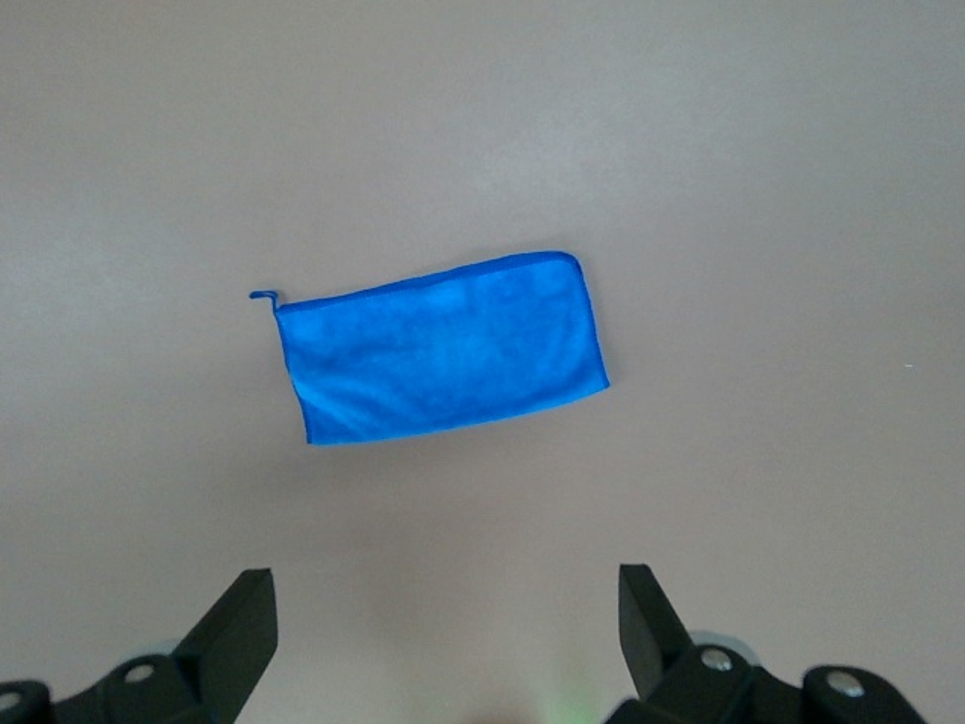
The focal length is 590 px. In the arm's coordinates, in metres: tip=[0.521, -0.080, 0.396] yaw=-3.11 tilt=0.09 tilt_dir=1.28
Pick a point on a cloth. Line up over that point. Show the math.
Cloth: pixel (487, 340)
Spot straight below the gripper: (482, 341)
Gap right in the picture: about 0.005 m
Gap up in the picture: about 0.001 m
Picture right, in the arm's axes = (cos(yaw), sin(yaw)) = (cos(-3.11), sin(-3.11)) = (-1.000, -0.032)
Picture up, in the arm's axes = (-sin(yaw), cos(yaw)) = (0.032, -1.000)
Move = gap right * picture right + gap up * picture up = 0.005 * (-1.000, -0.032) + 0.001 * (0.032, -1.000) = (-0.005, -0.001) m
New position = tip + move = (0.521, -0.080) + (-0.005, -0.001) = (0.516, -0.081) m
Length of the move = sqrt((-0.005)^2 + (-0.001)^2) = 0.005 m
Already lined up (within 0.02 m)? 0.005 < 0.02, so yes
